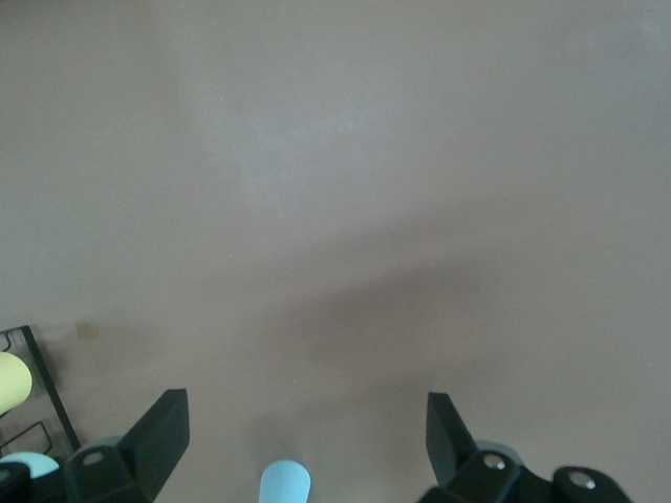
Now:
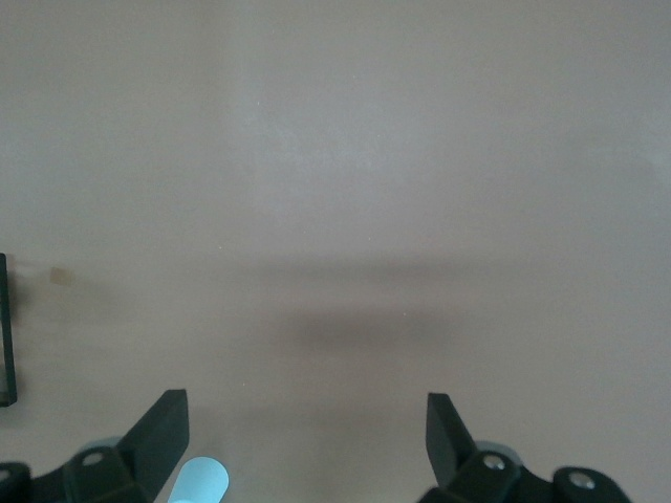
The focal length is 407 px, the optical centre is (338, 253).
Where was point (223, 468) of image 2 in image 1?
[302, 467]
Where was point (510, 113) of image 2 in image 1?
[477, 27]
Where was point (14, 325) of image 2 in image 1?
[60, 390]
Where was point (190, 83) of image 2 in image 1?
[148, 101]
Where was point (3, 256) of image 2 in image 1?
[27, 327]
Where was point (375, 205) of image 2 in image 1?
[370, 165]
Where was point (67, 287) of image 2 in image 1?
[97, 339]
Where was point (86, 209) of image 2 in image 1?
[89, 258]
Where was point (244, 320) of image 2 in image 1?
[276, 318]
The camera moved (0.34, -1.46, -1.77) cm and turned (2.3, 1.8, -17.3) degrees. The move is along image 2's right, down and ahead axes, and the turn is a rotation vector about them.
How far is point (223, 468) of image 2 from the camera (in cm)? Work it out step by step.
Match in image 1: (302, 467)
Lens distortion: small
Corrected for the turn = (302, 467) rotated by (-2.3, -1.8, 17.3) degrees = (222, 466)
Shift in y = 466 - 468 = -2 px, too small to triangulate
Estimated depth ≈ 61.0 cm
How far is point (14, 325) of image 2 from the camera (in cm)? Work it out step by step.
Match in image 1: (60, 390)
Lens distortion: small
Corrected for the turn = (60, 390) rotated by (-2.3, -1.8, 17.3) degrees = (6, 317)
Shift in x = 6 - 14 = -8 px, too small to triangulate
Estimated depth ≈ 58.5 cm
